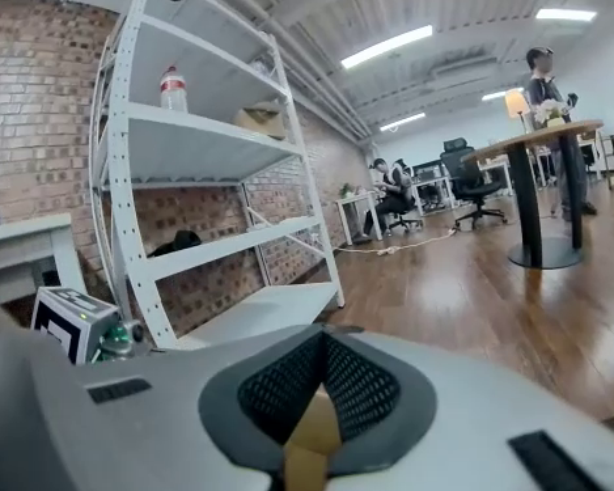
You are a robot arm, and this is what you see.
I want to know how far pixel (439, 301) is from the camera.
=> ~92.0 cm.
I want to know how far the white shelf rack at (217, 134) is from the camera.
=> ~60.7 cm.
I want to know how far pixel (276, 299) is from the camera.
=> ~120.5 cm.
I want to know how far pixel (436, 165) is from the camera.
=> ~420.0 cm.
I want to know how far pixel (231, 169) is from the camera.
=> ~110.6 cm.
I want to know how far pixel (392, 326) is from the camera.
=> ~88.4 cm.
